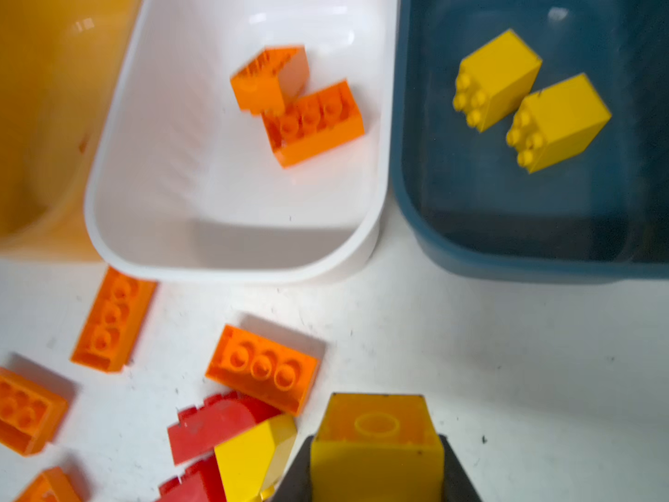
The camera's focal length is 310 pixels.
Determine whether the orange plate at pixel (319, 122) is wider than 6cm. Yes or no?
no

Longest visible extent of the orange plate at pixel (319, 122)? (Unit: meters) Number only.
0.064

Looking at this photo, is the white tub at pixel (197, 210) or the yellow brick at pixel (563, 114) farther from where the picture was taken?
white tub

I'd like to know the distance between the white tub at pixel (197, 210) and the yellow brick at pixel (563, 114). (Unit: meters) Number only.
0.250

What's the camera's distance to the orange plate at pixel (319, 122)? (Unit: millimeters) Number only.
211

